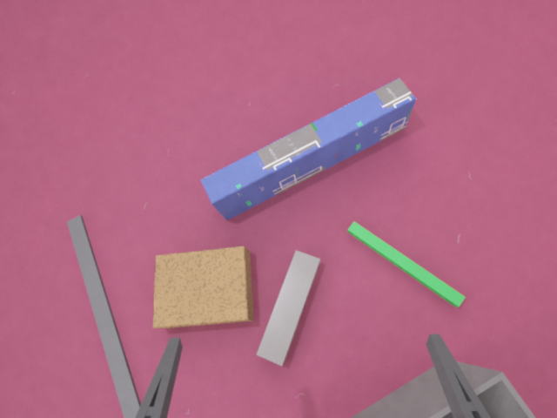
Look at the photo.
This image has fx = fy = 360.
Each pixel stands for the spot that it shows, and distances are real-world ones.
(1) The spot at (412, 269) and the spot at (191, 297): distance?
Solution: 164 mm
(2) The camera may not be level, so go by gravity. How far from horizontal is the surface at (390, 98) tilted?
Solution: 0°
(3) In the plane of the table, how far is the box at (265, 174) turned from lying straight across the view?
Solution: 27°
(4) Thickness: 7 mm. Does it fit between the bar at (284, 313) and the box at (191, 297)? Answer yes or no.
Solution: yes
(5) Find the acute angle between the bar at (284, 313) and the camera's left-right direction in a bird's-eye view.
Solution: 68°
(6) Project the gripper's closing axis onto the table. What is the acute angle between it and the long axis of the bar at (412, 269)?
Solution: 39°
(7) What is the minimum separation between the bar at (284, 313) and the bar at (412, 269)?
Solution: 32 mm
